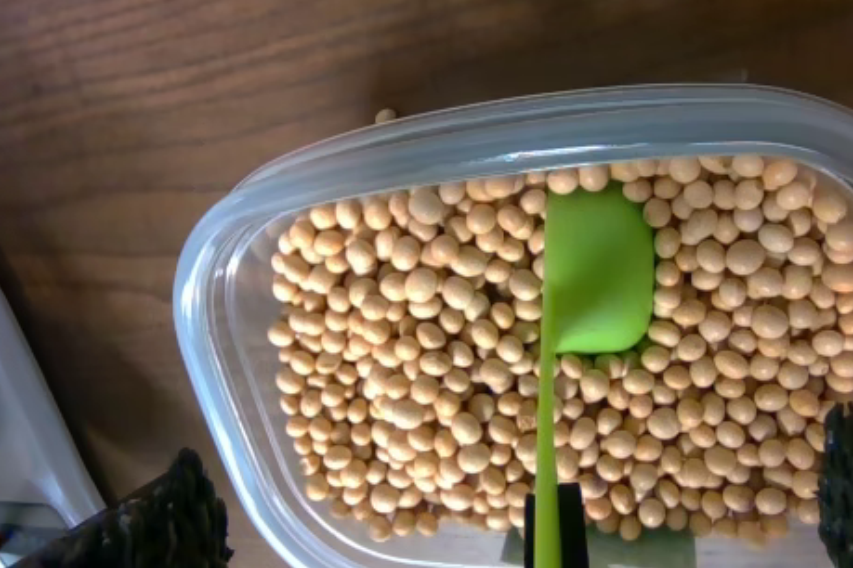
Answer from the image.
Which way should you move, and how far in each direction, so you point directly at the green spoon at (597,309)? I need it in metres.
0.022 right, then 0.009 up
Is the green spoon at (597,309) still farther away than 0.03 m along the line the tool tip is pointing? Answer yes or no.
Yes.
